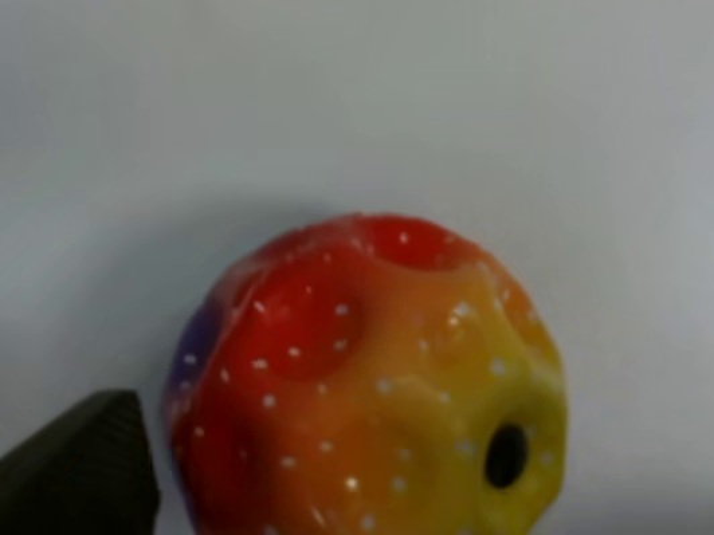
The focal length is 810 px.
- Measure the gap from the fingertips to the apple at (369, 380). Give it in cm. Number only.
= 2.8
